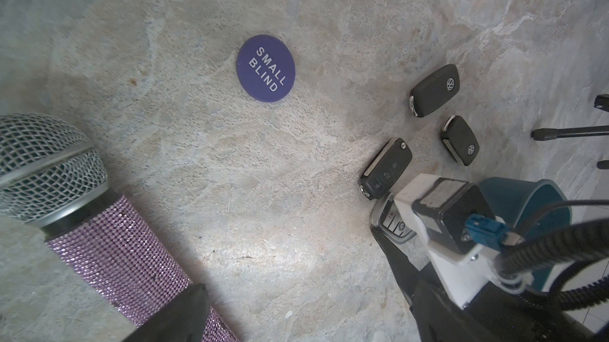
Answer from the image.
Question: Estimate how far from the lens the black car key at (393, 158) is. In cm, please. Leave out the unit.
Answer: 23.2

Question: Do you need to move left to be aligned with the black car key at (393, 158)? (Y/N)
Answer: N.

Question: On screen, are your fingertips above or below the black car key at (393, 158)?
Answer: Below.

